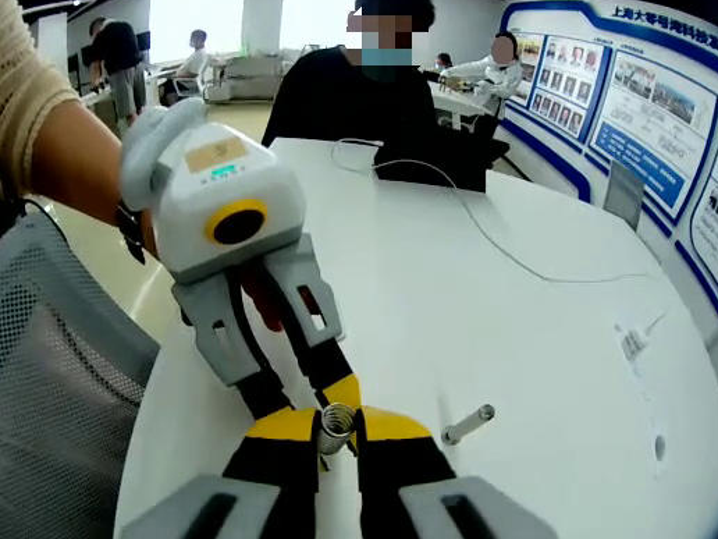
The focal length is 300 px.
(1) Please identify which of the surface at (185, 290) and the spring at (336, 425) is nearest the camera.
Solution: the spring at (336, 425)
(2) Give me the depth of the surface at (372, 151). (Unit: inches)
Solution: 23.9 in
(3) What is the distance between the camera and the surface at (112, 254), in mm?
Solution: 1278 mm
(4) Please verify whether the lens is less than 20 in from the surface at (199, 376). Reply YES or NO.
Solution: YES
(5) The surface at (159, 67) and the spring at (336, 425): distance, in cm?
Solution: 480.8 cm
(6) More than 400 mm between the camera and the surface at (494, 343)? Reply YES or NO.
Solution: NO
